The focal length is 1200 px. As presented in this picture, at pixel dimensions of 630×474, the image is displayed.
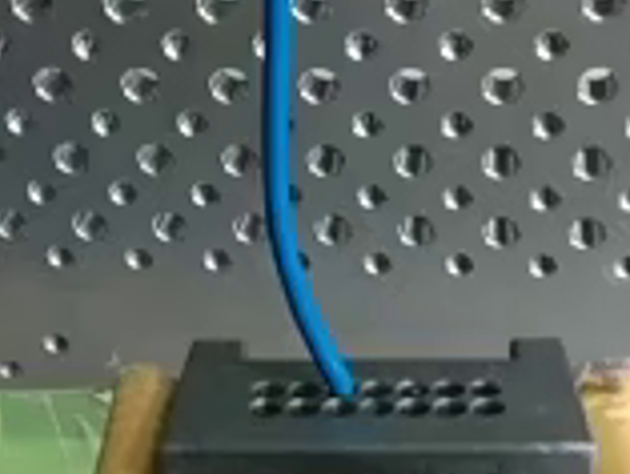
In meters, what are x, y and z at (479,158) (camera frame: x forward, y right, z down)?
(0.269, 0.037, -0.018)

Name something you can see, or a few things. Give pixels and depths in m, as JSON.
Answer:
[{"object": "small black block connector", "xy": [367, 443], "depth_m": 0.105}]

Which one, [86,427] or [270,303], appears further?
[86,427]

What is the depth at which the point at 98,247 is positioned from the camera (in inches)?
11.81

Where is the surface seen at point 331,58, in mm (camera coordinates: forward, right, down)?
(257, 3, -38)

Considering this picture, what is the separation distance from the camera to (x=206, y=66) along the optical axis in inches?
10.35

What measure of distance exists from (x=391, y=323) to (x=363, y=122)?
0.06m

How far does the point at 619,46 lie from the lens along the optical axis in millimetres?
247

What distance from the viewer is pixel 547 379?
111 millimetres

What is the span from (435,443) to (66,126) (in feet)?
0.63

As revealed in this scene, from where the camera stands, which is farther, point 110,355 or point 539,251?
point 110,355

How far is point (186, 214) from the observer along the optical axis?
290mm

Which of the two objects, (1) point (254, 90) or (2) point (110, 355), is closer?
(1) point (254, 90)

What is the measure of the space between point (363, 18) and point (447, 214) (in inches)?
2.14

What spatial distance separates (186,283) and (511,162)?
0.288 feet

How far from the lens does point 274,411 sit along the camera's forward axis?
4.33 inches

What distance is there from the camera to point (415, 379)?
0.370ft

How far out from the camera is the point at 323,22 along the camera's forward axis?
0.25 m
